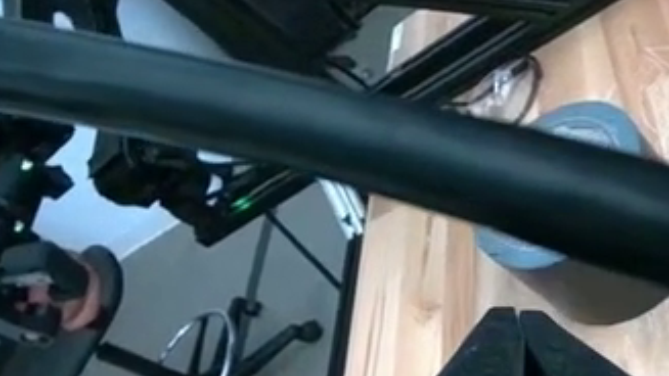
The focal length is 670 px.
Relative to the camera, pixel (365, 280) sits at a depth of fifty-five centimetres.
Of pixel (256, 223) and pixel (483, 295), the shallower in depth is pixel (483, 295).
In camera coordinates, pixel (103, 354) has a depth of one hundred ninety-five centimetres.
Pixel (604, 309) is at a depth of thirty-four centimetres.
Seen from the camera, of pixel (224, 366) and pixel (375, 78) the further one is pixel (224, 366).
